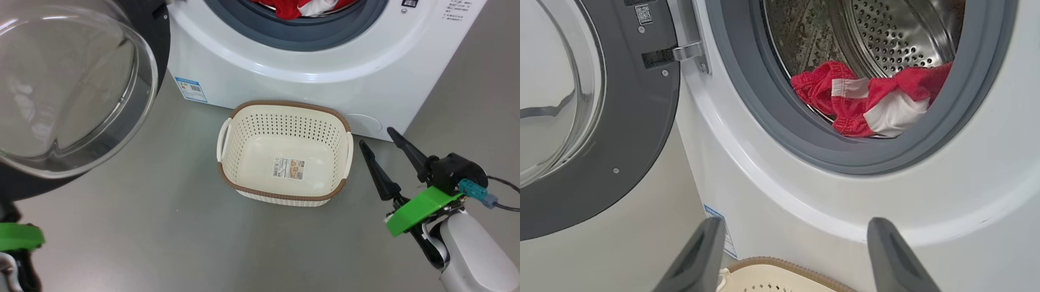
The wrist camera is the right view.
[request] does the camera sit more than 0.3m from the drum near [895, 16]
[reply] Yes
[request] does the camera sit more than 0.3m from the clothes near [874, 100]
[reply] Yes
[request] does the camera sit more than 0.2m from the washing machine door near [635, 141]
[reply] Yes
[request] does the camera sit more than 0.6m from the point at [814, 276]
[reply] No
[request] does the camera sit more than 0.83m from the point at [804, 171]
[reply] No
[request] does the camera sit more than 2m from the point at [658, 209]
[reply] No
